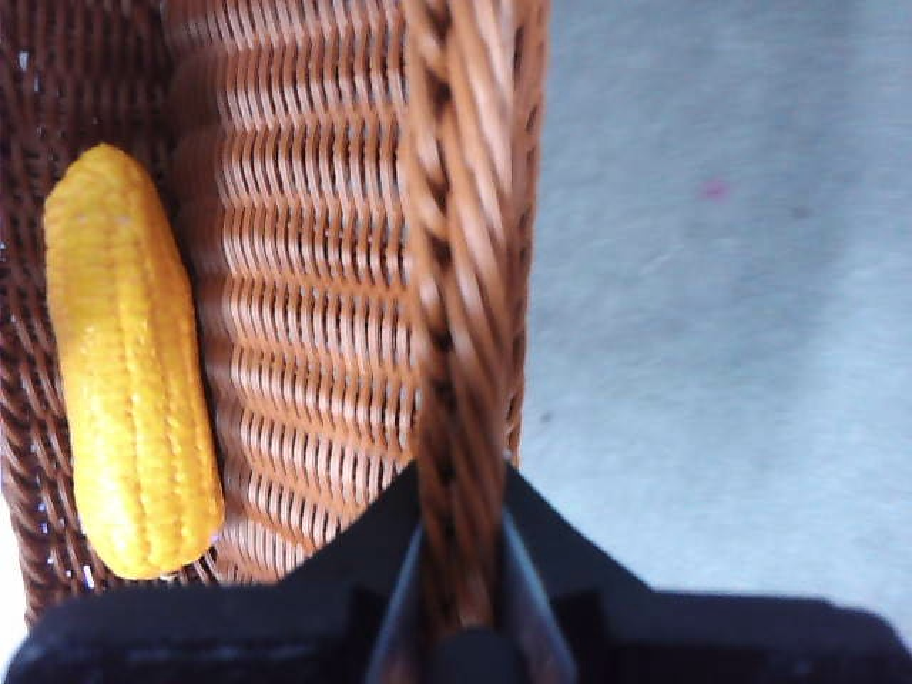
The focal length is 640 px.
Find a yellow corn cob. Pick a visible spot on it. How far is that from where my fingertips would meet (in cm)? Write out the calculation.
Where the fingertips would meet: pixel (466, 463), depth ≈ 13.4 cm
Yellow corn cob: pixel (147, 488), depth ≈ 19.4 cm
Forward = object depth - fingertip depth = 19.4 - 13.4 = 6.0 cm
Right of the fingertips ≈ -9.6 cm
Down from the fingertips ≈ 1.9 cm
Total distance = √(forward² + right² + down²) = √(6.0² + (-9.6)² + 1.9²) = 11.5 cm
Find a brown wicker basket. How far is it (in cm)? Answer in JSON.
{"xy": [365, 338], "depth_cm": 17.2}
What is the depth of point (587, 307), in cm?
31.9
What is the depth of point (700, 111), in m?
0.296
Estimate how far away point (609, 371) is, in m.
0.320
